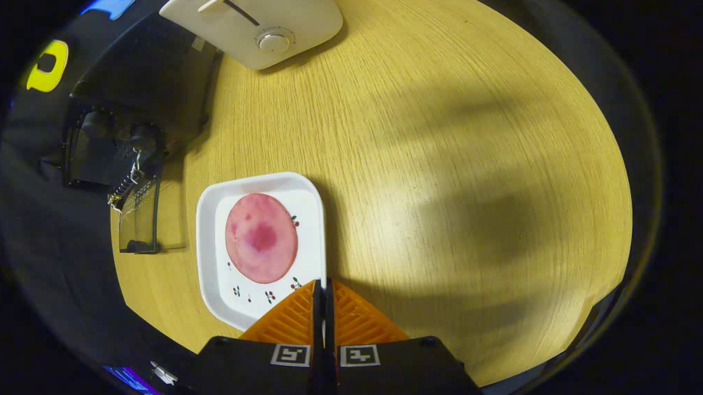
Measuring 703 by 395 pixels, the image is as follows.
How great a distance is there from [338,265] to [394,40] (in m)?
0.237

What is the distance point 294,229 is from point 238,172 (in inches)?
3.68

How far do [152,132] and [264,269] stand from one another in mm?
214

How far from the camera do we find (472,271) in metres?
0.111

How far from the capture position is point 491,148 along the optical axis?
0.120 metres

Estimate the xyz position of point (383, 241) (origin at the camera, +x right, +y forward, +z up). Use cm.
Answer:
(2.0, 13.3, -3.1)

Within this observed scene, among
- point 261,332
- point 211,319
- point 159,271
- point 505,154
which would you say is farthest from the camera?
point 159,271

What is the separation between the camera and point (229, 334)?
170 mm

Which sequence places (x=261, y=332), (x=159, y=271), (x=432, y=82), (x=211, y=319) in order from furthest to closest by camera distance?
(x=159, y=271)
(x=211, y=319)
(x=432, y=82)
(x=261, y=332)

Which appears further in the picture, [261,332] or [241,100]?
[241,100]

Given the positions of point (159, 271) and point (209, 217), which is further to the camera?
point (159, 271)

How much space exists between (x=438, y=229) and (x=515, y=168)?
0.068m

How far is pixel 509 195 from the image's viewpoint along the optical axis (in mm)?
111

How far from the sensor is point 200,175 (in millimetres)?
220

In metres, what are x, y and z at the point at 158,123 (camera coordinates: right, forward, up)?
(-0.213, 0.164, 0.094)

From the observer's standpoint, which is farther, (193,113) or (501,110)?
(193,113)

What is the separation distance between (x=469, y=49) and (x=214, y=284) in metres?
0.355

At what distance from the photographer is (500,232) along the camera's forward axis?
0.358 ft

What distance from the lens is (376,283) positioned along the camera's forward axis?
130 millimetres

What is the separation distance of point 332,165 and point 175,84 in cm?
24.5

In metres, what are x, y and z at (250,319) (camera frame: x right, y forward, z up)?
(-0.087, 0.156, -0.128)

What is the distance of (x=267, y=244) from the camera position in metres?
0.160

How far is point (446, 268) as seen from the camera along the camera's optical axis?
11.7cm
